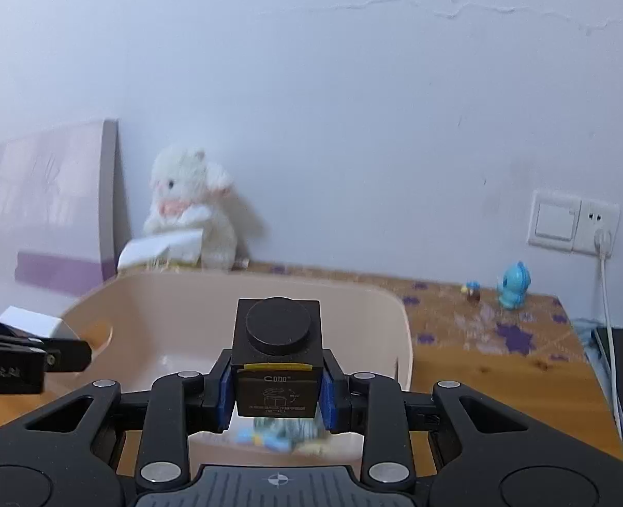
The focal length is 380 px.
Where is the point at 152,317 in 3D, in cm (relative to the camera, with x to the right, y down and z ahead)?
(-17.9, 7.2, 41.1)

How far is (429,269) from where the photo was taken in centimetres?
64.4

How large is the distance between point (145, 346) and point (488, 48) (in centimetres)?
63.7

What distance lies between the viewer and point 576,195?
52.6cm

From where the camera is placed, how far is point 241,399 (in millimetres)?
121

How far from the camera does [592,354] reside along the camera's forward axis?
0.510m

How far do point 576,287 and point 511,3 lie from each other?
482 mm

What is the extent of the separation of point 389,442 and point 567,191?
0.631 metres

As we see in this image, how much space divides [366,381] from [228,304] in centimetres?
31.0

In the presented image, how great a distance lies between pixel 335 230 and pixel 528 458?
61.7 cm

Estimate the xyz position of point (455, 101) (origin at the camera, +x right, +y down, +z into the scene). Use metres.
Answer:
(0.225, -0.234, 0.540)

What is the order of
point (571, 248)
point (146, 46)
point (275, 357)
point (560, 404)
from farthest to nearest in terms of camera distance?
1. point (146, 46)
2. point (571, 248)
3. point (560, 404)
4. point (275, 357)

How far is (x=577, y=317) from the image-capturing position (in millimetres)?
585

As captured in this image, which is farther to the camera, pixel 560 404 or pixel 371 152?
pixel 371 152

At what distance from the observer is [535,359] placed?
43.1 cm

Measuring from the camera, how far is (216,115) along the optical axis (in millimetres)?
652

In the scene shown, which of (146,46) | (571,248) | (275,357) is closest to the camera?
(275,357)

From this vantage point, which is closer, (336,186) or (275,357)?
(275,357)

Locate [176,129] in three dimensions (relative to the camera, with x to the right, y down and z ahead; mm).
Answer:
(-253, -240, 682)

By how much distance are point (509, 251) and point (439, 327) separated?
0.204m

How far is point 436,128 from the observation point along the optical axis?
0.564 m

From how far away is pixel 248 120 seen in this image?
0.641 m

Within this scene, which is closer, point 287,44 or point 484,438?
point 484,438
